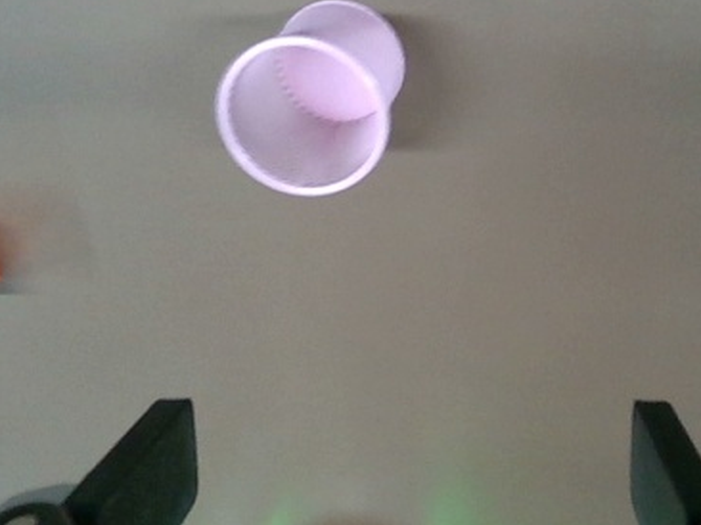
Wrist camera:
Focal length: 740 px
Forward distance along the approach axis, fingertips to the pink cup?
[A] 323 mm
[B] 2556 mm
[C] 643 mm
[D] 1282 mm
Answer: [A] 323 mm
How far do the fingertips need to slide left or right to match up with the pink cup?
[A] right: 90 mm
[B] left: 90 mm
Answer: [B] left: 90 mm
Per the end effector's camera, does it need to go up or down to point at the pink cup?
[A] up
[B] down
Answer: [A] up
